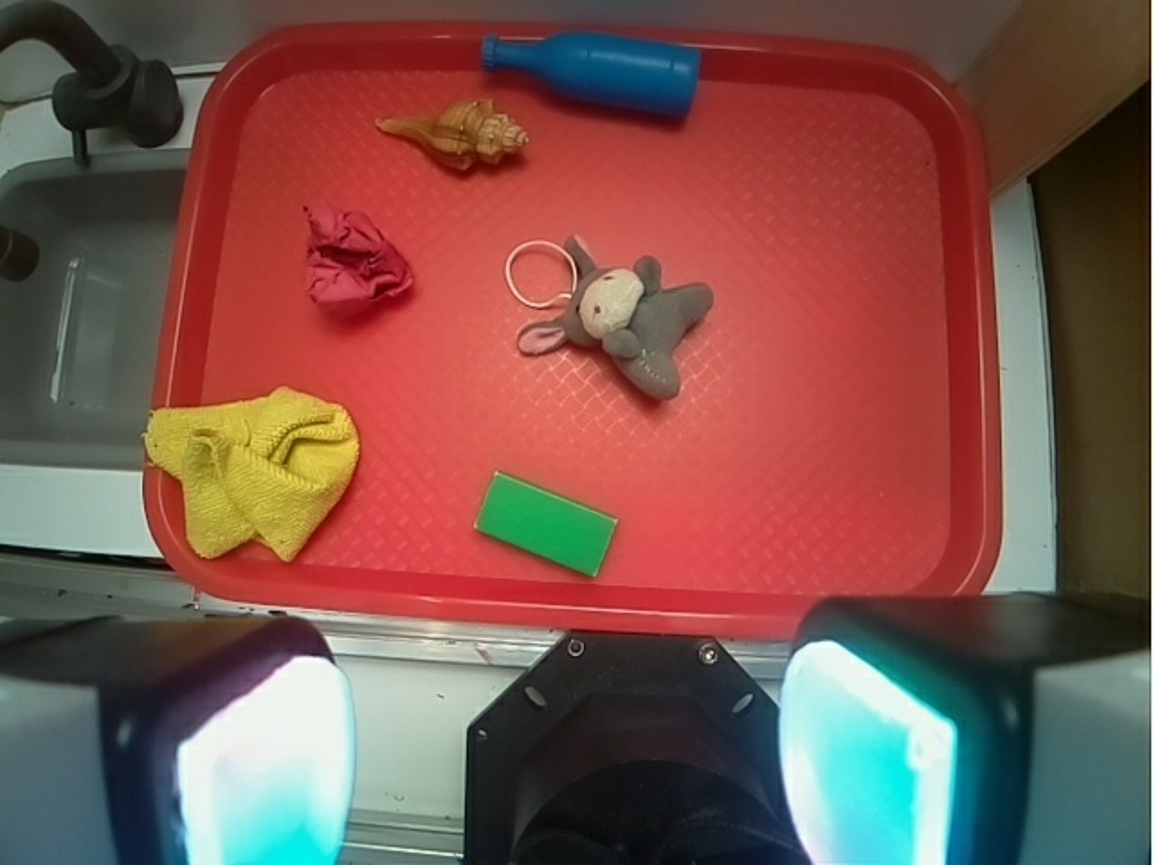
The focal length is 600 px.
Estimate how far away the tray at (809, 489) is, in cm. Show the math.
True span ≈ 42.0 cm
Opposite edges: (167, 304), (994, 351)
Span in pixels = √((994 − 167)² + (351 − 304)²) = 828 px
Depth = focal length × true span ÷ span in pixels = 600 × 42.0 ÷ 828 = 30.4 cm
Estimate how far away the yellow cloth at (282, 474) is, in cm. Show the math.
True span ≈ 8.1 cm
Opposite edges: (183, 492), (357, 462)
Span in pixels = √((357 − 183)² + (492 − 462)²) = 177 px
Depth = focal length × true span ÷ span in pixels = 600 × 8.1 ÷ 177 = 27.5 cm
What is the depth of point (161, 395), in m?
0.29
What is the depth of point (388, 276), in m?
0.28
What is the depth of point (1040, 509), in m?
0.29
